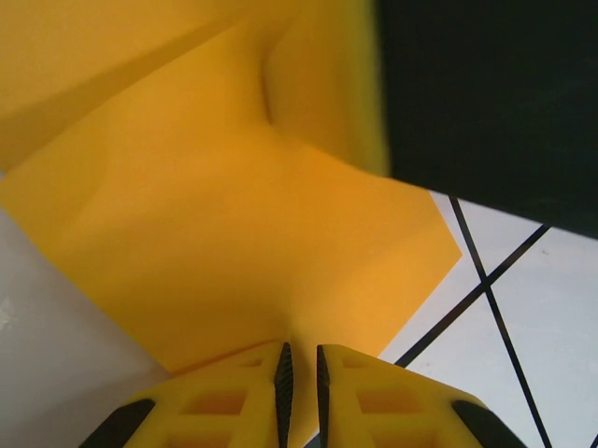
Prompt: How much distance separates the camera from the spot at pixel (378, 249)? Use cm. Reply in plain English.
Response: Estimated at 11.2cm.

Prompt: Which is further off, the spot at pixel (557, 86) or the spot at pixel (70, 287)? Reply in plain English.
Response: I'd go with the spot at pixel (70, 287).

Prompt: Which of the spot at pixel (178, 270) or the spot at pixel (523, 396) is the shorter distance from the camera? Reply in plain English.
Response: It's the spot at pixel (178, 270).

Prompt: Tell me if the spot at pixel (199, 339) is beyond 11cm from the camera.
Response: No

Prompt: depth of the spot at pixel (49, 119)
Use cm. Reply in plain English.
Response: Roughly 7.3cm.

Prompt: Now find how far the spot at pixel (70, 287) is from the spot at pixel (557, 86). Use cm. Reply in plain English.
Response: It comes to 8.8cm.

